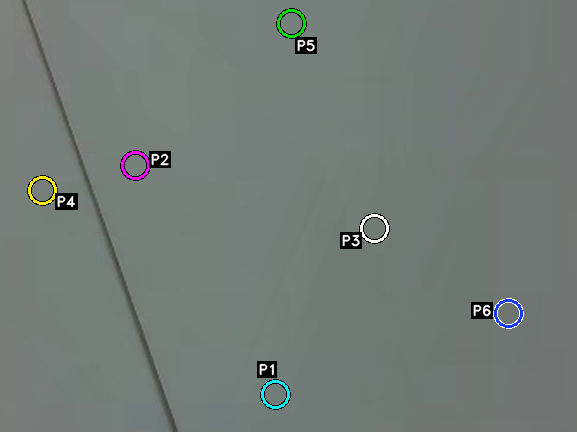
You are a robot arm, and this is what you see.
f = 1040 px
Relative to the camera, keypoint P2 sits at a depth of 26 in.
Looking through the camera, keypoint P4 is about 27 in away.
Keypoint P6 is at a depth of 22 in.
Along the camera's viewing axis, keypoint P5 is 24 in out.
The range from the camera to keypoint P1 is 24 in.
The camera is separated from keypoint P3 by 23 in.
